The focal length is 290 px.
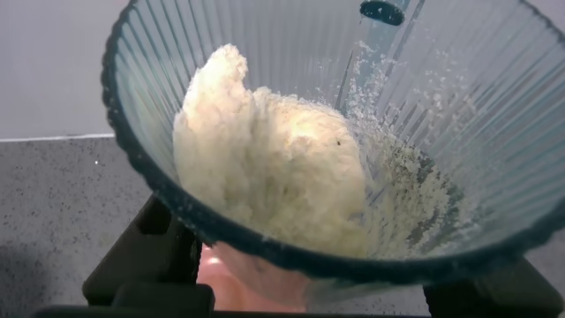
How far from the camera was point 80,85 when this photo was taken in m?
0.293

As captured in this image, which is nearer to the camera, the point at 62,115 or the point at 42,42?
the point at 42,42

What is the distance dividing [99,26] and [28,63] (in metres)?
0.084

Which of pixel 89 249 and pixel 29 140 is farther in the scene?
pixel 29 140

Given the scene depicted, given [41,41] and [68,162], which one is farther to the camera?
[68,162]

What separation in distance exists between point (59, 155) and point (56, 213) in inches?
3.14

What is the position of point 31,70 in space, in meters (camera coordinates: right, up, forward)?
(-0.240, 0.089, 0.274)

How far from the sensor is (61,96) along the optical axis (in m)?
0.299

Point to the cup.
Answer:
(459, 132)

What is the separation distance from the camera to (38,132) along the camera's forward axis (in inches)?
13.06

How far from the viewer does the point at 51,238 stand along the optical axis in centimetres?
27.3

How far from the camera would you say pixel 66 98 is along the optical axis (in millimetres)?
302

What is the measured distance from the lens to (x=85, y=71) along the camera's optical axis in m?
0.282

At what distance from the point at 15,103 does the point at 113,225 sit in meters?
0.166

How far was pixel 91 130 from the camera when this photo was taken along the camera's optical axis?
34.1 cm

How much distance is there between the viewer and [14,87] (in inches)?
11.15

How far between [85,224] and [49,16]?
19.2 centimetres

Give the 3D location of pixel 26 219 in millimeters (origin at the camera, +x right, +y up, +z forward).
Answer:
(-252, -57, 282)
